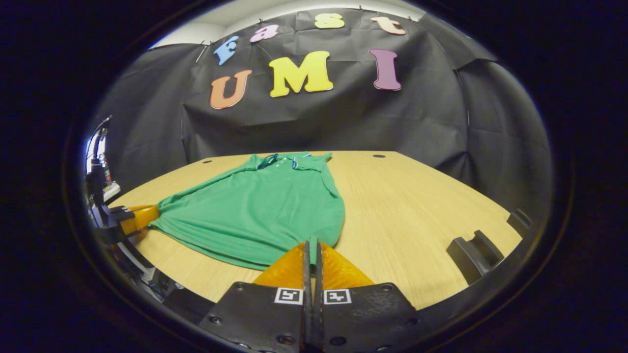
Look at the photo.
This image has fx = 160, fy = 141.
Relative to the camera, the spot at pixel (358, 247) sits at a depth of 16.6 centimeters.
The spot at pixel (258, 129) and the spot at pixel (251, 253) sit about 81.4 centimeters from each other.
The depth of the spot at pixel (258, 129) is 80.2 centimeters.
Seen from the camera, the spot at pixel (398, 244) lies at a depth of 15.8 centimeters.
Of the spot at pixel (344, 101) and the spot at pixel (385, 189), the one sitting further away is the spot at pixel (344, 101).
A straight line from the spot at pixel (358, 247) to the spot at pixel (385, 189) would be 18.9 centimeters long.
